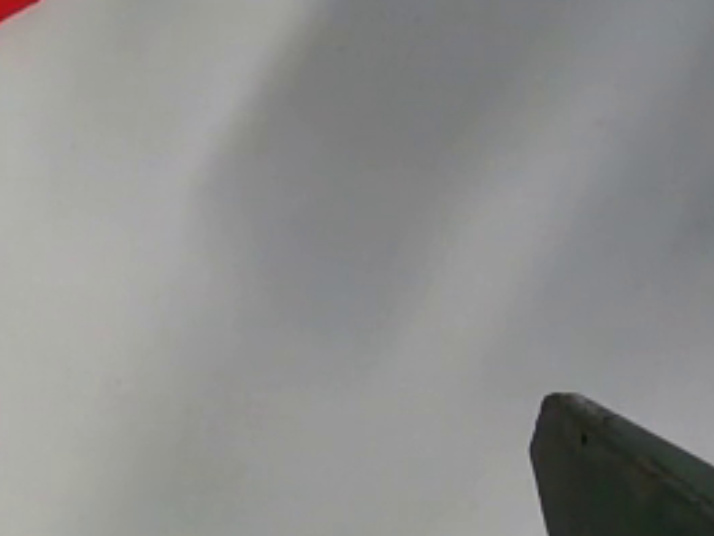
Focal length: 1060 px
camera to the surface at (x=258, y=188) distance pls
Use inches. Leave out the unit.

7.9

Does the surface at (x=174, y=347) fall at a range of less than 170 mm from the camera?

No

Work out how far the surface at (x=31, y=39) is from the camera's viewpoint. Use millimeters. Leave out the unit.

201

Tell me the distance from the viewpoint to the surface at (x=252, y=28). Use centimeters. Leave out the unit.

18.7

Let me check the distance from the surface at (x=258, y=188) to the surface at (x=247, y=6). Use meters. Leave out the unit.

0.034

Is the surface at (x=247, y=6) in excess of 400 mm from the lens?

No

